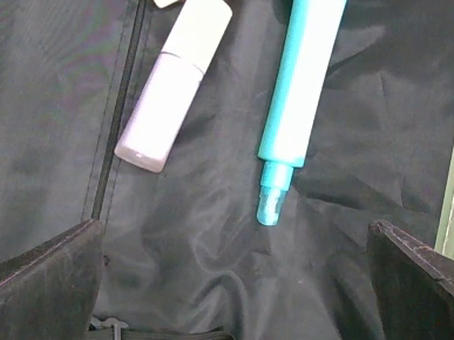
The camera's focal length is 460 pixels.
To bring the pale lilac bottle seen at (173, 85) and the gripper together by moving only the gripper, which way should it go in the camera view: right or left?
left

To check whether a tray fits between them, you run a ruler from the teal spray bottle seen at (299, 79) toward the pale lilac bottle seen at (173, 85). Which way in the picture does it point, right or left?
left

